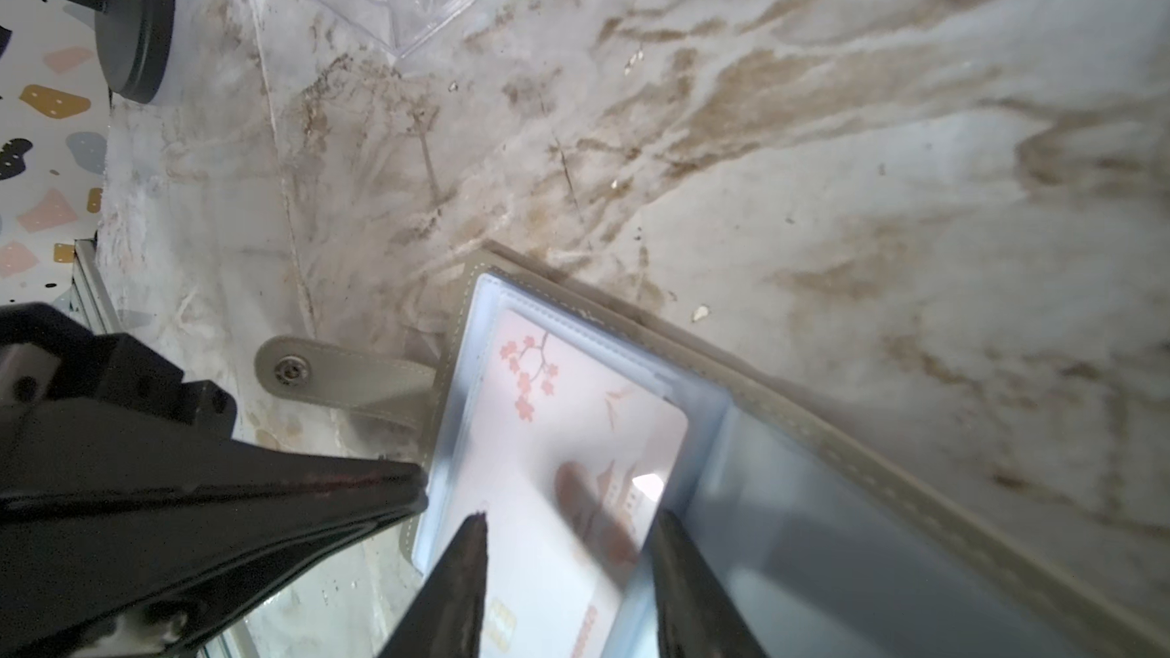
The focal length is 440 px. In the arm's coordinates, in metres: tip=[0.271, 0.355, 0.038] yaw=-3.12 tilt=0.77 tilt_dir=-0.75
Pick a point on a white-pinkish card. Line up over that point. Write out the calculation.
White-pinkish card: pixel (573, 441)
Spot straight below the gripper: (593, 523)
Error right in the picture ≈ -0.006 m
Error up in the picture ≈ 0.017 m
Picture right, in the arm's axes = (cos(yaw), sin(yaw)) = (cos(-3.12), sin(-3.12)) = (-1.000, -0.022)
Picture up, in the arm's axes = (-sin(yaw), cos(yaw)) = (0.022, -1.000)
Move = error right × picture right + error up × picture up = -0.006 × (-1.000, -0.022) + 0.017 × (0.022, -1.000) = (0.006, -0.017) m
Target = tip + move = (0.271, 0.355) + (0.006, -0.017) = (0.277, 0.338) m
Length of the move = √(0.006² + (-0.017)²) = 0.018 m
Lined up already (within 0.02 m)? 0.018 < 0.02, so yes
